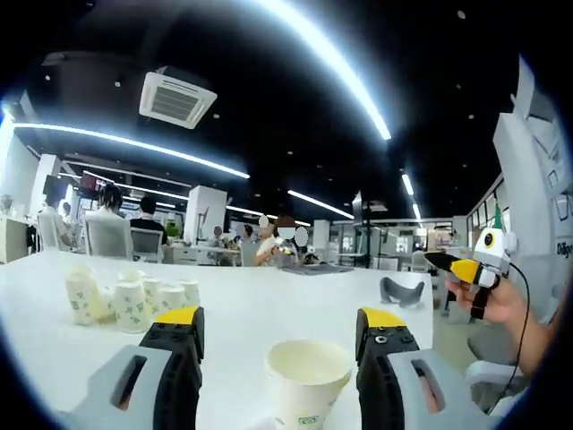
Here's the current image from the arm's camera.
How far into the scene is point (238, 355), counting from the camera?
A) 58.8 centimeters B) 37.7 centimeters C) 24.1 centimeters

C

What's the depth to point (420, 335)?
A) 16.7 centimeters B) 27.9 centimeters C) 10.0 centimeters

B

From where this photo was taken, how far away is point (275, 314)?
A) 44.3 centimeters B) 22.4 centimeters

A

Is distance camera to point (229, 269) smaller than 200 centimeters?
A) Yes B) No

A

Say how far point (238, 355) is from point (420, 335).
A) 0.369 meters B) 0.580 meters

A

